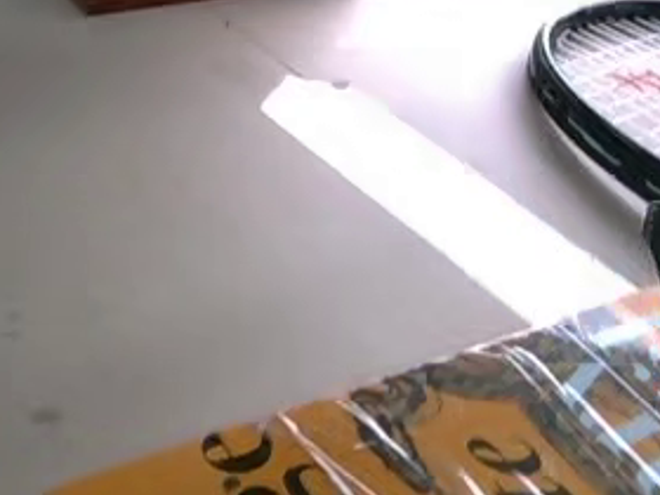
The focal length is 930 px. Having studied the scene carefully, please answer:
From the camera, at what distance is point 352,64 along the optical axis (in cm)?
44.2

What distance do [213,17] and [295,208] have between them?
162 millimetres

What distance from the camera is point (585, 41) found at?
48.5 centimetres

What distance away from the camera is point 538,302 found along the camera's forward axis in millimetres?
323

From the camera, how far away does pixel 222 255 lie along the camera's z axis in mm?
312

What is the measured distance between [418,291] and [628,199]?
0.410 ft

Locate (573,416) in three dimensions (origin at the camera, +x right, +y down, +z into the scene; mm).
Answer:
(58, 40, 239)

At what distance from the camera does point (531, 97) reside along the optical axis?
0.449m

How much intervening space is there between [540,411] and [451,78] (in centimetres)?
24.2

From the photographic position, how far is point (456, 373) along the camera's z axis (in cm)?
25.0

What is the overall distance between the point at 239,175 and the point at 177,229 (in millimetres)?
42

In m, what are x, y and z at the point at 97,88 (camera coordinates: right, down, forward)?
(-0.098, -0.067, 0.383)

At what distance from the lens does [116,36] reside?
16.64 inches

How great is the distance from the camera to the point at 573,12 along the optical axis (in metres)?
0.491

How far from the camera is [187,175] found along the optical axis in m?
0.344

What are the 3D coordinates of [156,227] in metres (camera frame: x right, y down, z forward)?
(-0.060, -0.007, 0.317)

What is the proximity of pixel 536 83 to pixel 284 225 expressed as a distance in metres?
0.171
